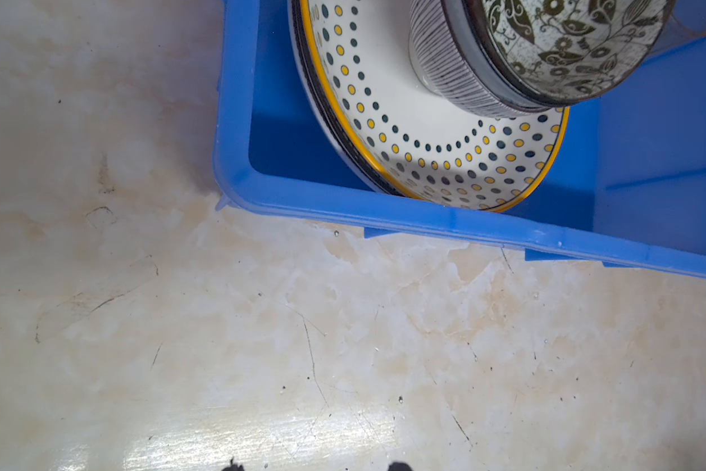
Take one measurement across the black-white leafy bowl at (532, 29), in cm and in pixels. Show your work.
Real size ≈ 11.8 cm
Edge pixels: (411, 34), (659, 34)
Size in the image = 659 − 411 = 248 px
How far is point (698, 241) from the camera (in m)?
0.278
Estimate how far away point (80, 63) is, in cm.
20.6
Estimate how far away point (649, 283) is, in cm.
38.8
